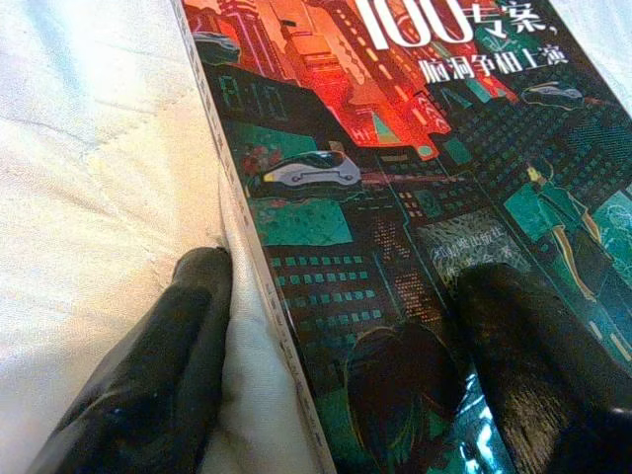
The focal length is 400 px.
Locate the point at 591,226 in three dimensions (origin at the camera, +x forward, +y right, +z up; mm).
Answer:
(119, 81, 4)

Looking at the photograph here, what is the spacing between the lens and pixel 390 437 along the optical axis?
7.7cm

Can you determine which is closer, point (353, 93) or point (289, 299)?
point (289, 299)

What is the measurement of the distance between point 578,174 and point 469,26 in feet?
0.207

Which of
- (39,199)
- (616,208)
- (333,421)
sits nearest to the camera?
(333,421)

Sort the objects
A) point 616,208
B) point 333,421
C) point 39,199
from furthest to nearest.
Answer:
1. point 616,208
2. point 39,199
3. point 333,421

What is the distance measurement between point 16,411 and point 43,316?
1.9 cm

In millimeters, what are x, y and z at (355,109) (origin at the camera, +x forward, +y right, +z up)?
(111, 10, 36)

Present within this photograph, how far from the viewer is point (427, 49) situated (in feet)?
0.426

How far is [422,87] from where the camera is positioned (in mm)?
123

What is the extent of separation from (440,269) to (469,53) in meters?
0.082

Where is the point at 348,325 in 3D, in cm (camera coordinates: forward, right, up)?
(8.3, 0.6, -1.8)

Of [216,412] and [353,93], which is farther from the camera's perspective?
[353,93]

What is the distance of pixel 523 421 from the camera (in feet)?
0.224

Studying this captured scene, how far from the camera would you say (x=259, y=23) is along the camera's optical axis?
0.112 metres

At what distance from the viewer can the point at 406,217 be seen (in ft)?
0.333

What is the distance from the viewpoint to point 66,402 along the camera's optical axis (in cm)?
7.7

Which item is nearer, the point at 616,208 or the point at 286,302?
the point at 286,302

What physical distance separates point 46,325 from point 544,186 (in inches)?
5.34

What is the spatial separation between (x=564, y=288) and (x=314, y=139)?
7.9 centimetres

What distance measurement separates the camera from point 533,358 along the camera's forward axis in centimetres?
6.5

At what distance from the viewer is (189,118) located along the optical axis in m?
0.115

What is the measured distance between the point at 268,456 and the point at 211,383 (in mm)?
19
